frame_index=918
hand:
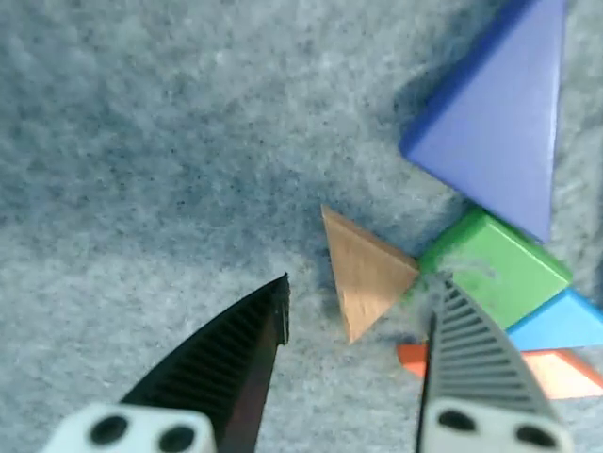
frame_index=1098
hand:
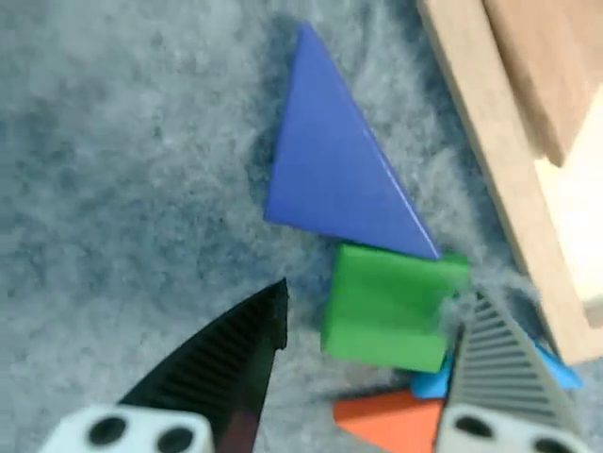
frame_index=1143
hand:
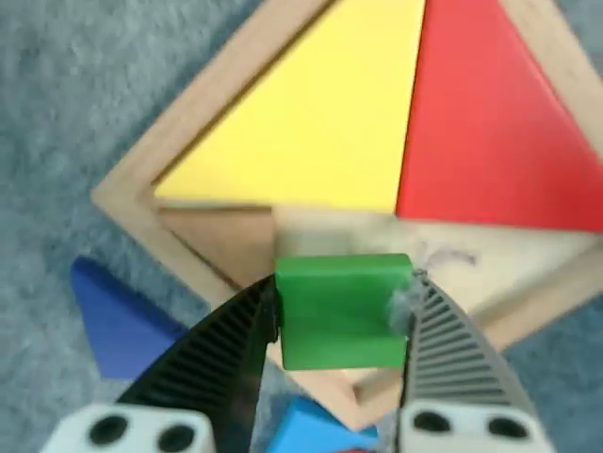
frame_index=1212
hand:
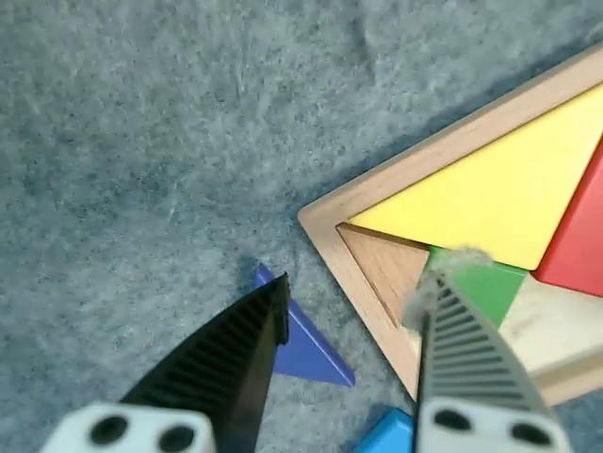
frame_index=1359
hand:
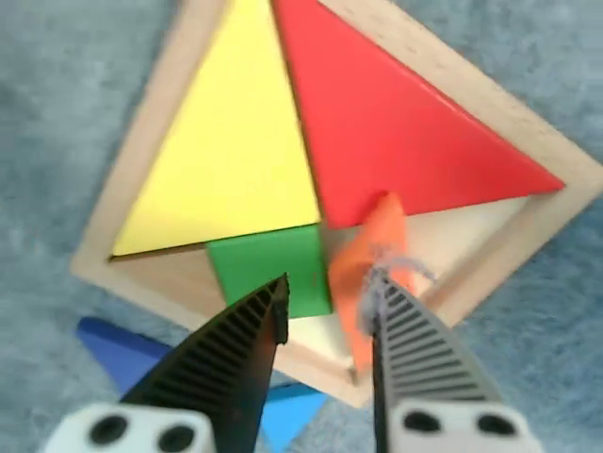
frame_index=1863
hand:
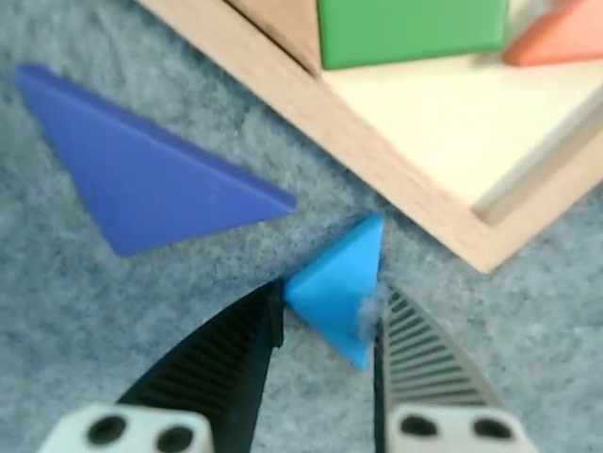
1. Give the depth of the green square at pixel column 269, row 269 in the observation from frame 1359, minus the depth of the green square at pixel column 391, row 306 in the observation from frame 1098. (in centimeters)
2cm
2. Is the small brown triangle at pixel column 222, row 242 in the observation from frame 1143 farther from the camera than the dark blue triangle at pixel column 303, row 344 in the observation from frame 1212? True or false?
false
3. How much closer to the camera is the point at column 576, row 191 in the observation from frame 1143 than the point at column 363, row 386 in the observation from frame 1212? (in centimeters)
7cm
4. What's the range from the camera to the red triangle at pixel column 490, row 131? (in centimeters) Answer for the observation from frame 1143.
about 11cm
